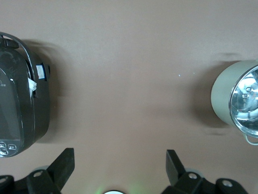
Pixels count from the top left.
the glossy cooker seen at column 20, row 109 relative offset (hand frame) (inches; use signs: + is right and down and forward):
-12.0, -0.3, +10.9
